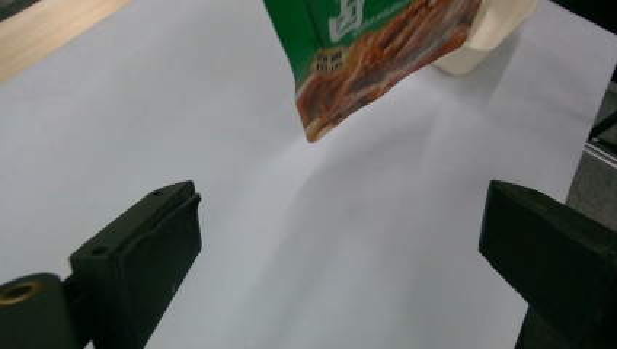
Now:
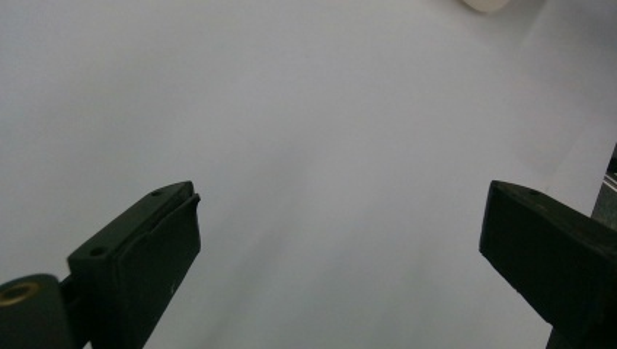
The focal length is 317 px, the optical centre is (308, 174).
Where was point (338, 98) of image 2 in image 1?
[345, 163]
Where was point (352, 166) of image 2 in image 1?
[360, 216]
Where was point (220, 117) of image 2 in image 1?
[262, 191]
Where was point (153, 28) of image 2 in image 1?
[206, 129]
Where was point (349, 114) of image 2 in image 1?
[354, 175]
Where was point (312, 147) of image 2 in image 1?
[329, 206]
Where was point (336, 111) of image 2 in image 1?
[344, 174]
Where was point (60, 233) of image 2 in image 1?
hidden
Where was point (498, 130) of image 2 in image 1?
[473, 170]
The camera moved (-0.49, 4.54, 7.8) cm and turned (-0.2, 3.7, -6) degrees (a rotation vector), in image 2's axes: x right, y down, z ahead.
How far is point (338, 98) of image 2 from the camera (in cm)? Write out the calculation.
In image 1: (345, 163)
Lens distortion: small
Without the rotation = (345, 163) rotated by (0.2, -3.7, 6) degrees = (325, 165)
Parallax in y = 165 - 98 = 67 px
Pixels from centre = 165 - 174 = -9 px
Depth = (focal length * move down - pixels from centre * move ahead) / parallax = (317 * 4.54 - (-9) * 7.8) / 67 = (1439.18 - (-70.2)) / 67 = 1509.38 / 67 = 22.5 cm
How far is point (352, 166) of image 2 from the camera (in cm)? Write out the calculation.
In image 1: (360, 216)
Lens distortion: small
Without the rotation = (360, 216) rotated by (0.2, -3.7, 6) degrees = (335, 219)
Parallax in y = 219 - 166 = 53 px
Pixels from centre = 219 - 174 = 45 px
Depth = (focal length * move down - pixels from centre * move ahead) / parallax = (317 * 4.54 - 45 * 7.8) / 53 = (1439.18 - 351) / 53 = 1088.18 / 53 = 20.5 cm
